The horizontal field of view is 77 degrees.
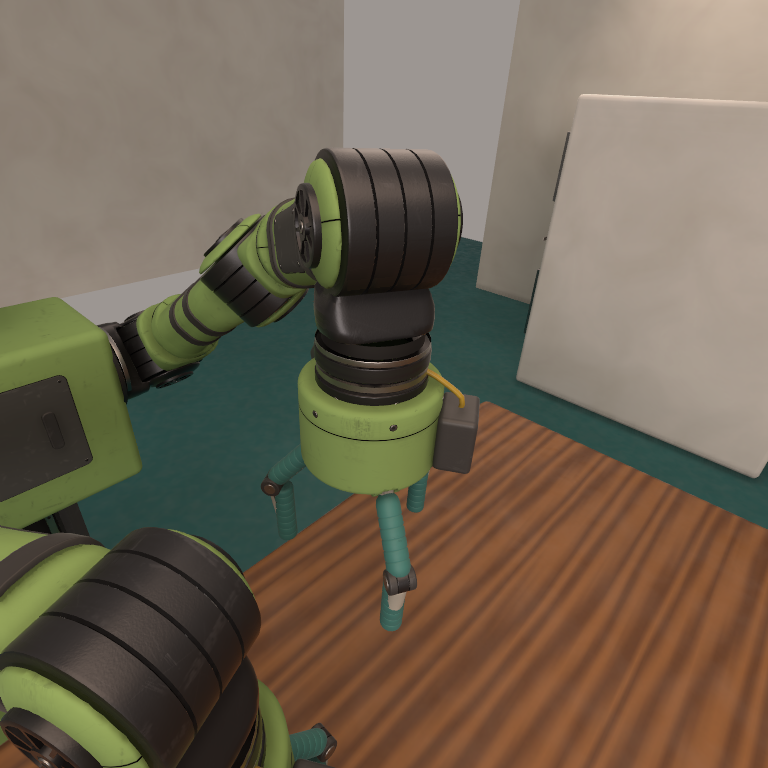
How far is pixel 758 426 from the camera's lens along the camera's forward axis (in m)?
1.789

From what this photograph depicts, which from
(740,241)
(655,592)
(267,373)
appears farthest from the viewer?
(267,373)

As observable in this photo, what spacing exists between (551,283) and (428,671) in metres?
1.971

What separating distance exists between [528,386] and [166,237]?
268.6cm

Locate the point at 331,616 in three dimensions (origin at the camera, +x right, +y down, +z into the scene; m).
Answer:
(-0.050, 0.223, 0.461)

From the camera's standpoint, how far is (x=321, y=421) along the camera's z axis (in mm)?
248

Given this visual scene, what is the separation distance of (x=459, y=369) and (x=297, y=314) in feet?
3.694

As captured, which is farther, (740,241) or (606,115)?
(606,115)

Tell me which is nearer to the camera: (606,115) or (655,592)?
(655,592)

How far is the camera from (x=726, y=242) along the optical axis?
5.435 feet

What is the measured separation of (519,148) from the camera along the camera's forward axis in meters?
3.045

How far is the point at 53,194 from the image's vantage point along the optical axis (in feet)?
9.252

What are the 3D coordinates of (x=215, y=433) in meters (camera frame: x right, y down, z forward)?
(-0.683, 0.201, 1.950)

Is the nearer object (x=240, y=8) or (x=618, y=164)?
(x=618, y=164)

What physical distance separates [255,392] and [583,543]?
73.65 inches

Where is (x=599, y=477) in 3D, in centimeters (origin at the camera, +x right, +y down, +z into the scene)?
(29.3, 12.7, 65.4)

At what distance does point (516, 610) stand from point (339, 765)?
0.211 m

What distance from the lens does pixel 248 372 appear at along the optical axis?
2.379 meters

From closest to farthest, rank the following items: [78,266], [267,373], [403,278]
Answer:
1. [403,278]
2. [267,373]
3. [78,266]

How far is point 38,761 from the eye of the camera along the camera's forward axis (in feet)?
0.467

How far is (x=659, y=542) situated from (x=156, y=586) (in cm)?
57.8

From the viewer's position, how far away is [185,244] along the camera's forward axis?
3527mm

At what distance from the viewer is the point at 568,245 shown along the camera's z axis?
6.623 ft
